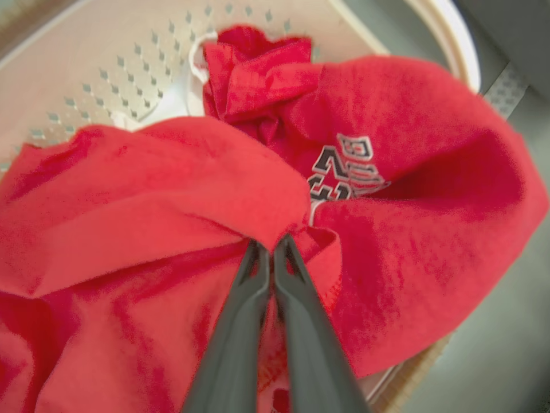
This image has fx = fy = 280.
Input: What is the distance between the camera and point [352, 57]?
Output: roughly 7 inches
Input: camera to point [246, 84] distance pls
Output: roughly 7 inches
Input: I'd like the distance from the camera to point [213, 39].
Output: roughly 8 inches
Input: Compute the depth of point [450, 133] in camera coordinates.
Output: roughly 4 inches
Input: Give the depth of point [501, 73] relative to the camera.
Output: roughly 13 inches
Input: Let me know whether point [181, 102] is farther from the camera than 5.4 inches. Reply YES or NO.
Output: YES
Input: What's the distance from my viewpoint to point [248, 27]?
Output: roughly 8 inches
